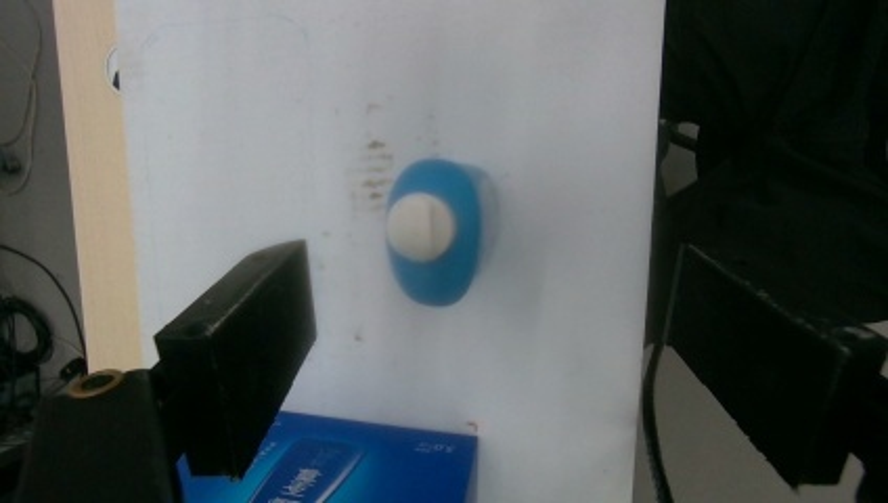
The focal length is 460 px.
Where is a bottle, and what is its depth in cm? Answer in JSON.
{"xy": [447, 231], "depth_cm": 21.6}
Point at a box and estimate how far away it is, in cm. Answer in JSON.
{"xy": [344, 462], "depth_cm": 37.8}
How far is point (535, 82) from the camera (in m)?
0.379
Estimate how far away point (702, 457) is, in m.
1.048
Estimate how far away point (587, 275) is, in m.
0.391
